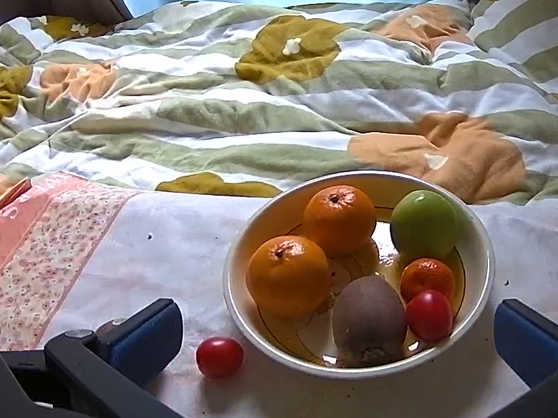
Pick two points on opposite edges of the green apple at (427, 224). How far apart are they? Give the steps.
Real size ≈ 5.5 cm
Opposite edges: (390, 232), (460, 218)
Size in pixels = √((460 - 390)² + (232 - 218)²) = 71 px
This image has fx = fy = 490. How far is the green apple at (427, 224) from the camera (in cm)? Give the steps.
Depth = focal length × real size / size in pixels = 490 × 5.5 / 71 = 38.0 cm
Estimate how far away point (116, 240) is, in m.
0.453
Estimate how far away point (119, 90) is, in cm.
108.7
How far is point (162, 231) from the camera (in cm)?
45.5
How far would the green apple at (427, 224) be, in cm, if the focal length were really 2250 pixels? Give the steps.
Depth = focal length × real size / size in pixels = 2250 × 5.5 / 71 = 174.3 cm
